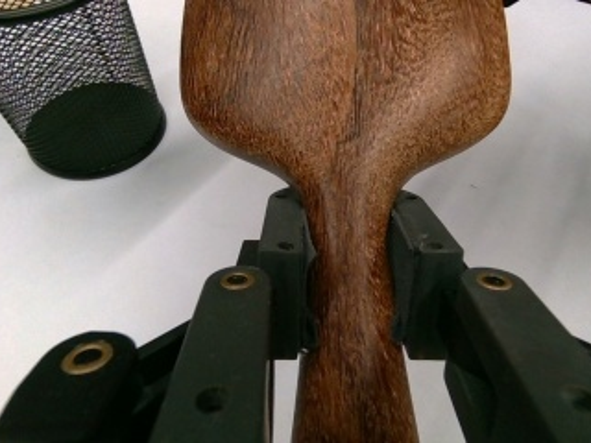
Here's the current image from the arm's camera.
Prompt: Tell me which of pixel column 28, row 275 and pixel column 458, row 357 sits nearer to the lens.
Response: Pixel column 458, row 357

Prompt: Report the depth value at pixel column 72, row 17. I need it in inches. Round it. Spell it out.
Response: Seven inches

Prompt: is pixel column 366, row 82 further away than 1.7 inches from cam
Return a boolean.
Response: True

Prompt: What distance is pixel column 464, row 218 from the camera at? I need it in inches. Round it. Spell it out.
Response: Nine inches

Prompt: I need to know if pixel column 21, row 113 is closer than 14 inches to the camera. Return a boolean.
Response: True

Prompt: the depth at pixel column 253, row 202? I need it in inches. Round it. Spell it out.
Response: Nine inches

